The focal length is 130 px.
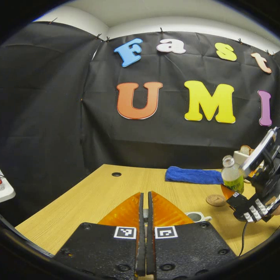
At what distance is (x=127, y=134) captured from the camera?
2.537 feet

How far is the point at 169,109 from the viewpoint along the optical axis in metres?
0.724

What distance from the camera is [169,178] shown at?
579 mm

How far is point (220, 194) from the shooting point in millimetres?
391

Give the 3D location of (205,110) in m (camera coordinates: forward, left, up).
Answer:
(0.662, -0.399, 0.209)

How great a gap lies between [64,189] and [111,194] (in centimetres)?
48.8

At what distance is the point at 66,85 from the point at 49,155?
1.739ft

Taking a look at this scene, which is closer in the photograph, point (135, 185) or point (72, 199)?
point (72, 199)

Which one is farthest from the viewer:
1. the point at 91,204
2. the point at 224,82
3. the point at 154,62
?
the point at 154,62

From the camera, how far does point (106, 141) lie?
807mm

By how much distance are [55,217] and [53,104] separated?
68.7cm

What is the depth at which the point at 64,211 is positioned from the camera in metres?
0.278

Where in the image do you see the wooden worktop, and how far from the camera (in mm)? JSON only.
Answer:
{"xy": [98, 194], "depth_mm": 421}

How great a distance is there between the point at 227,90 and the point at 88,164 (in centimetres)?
112.2

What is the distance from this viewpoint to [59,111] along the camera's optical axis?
2.113 feet

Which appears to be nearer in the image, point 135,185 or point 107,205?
point 107,205

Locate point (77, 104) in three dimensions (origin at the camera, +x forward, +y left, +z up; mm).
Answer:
(765, 436, 285)

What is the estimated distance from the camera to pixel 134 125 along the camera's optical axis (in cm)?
76.6
